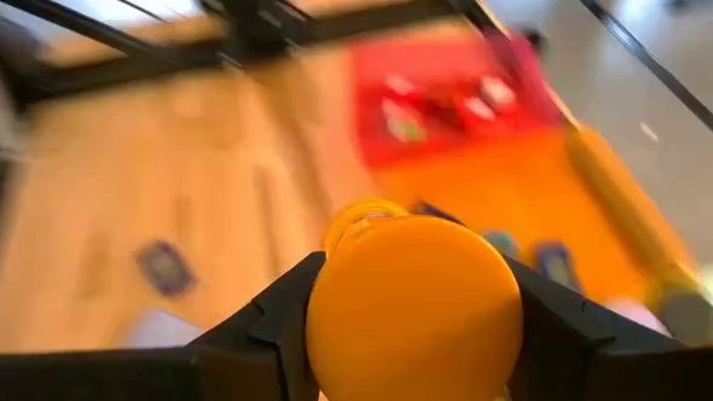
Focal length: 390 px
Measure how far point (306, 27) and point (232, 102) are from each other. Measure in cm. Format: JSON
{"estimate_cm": 20.0}
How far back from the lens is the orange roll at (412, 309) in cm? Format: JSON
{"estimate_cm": 7.3}
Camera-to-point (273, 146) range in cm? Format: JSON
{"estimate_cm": 55.2}
